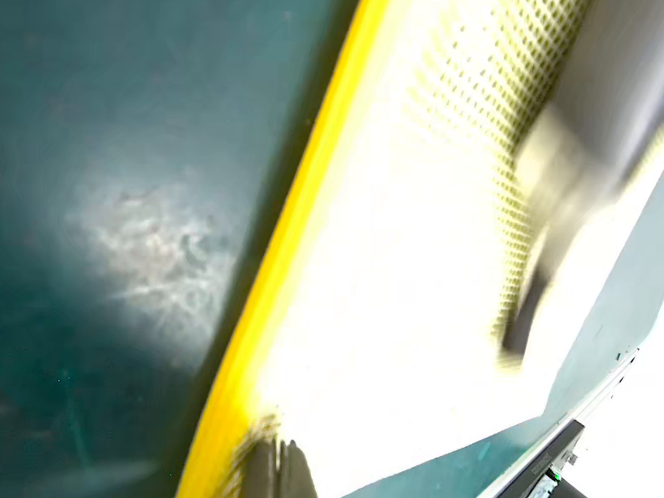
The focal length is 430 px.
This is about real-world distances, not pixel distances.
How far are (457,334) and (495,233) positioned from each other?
33 millimetres

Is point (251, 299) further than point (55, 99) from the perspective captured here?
Yes

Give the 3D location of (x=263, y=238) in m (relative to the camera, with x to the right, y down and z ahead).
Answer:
(-0.012, -0.002, 0.072)

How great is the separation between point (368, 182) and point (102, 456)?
0.064 m

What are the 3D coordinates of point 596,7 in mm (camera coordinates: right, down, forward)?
(54, -47, 94)

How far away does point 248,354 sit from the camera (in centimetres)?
7.8

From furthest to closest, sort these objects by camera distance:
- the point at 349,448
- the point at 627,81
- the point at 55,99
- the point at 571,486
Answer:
the point at 571,486
the point at 349,448
the point at 627,81
the point at 55,99

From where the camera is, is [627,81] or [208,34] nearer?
[208,34]

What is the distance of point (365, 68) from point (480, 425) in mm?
186

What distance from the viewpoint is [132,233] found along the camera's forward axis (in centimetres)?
5.4

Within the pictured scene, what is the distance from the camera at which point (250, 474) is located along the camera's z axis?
8.5 cm

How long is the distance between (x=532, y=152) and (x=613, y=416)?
653mm

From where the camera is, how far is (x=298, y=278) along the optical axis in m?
0.079

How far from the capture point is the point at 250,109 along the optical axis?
2.30 inches

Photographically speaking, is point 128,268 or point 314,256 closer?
point 128,268

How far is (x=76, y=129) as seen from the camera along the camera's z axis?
0.044 metres

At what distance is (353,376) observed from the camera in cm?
11.0

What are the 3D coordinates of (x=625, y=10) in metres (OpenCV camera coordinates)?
(0.058, -0.045, 0.091)

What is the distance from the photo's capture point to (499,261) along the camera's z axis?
0.132m

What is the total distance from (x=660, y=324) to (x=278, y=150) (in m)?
0.661

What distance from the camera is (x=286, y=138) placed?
0.066m

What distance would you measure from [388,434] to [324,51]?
0.366ft

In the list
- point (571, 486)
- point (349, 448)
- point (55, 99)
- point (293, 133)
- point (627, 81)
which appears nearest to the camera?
point (55, 99)
